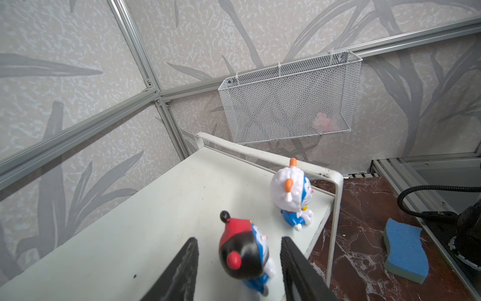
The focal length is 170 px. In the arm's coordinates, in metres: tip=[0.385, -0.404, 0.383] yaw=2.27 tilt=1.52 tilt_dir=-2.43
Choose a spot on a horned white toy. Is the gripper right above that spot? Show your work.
Horned white toy: pixel (289, 192)
Where the gripper would land: (238, 247)
Offset right in the image ≈ 0.035 m
Offset up in the image ≈ 0.026 m
Image right, in the arm's axes = (cos(yaw), sin(yaw)) = (cos(2.27), sin(2.27)) = (-0.644, 0.765)
Image up, in the arm's axes = (-sin(yaw), cos(yaw)) = (-0.765, -0.644)
Move = offset right × image right + offset up × image up = 0.035 × (-0.644, 0.765) + 0.026 × (-0.765, -0.644) = (-0.042, 0.010) m
Target = tip + move = (0.385, -0.404) + (-0.042, 0.010) = (0.343, -0.394) m
Distance to move = √((-0.042)² + 0.010²) = 0.043 m
Lined up (within 0.02 m)? 0.043 ≥ 0.02, so no
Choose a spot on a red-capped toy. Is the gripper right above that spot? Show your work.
Red-capped toy: pixel (241, 258)
Where the gripper would land: (238, 247)
Offset right in the image ≈ 0.004 m
Offset up in the image ≈ -0.010 m
Image right, in the arm's axes = (cos(yaw), sin(yaw)) = (cos(2.27), sin(2.27)) = (-0.644, 0.765)
Image up, in the arm's axes = (-sin(yaw), cos(yaw)) = (-0.765, -0.644)
Move = offset right × image right + offset up × image up = 0.004 × (-0.644, 0.765) + (-0.010) × (-0.765, -0.644) = (0.005, 0.010) m
Target = tip + move = (0.385, -0.404) + (0.005, 0.010) = (0.390, -0.394) m
Distance to move = √(0.005² + 0.010²) = 0.011 m
Lined up (within 0.02 m)? 0.011 < 0.02, so yes
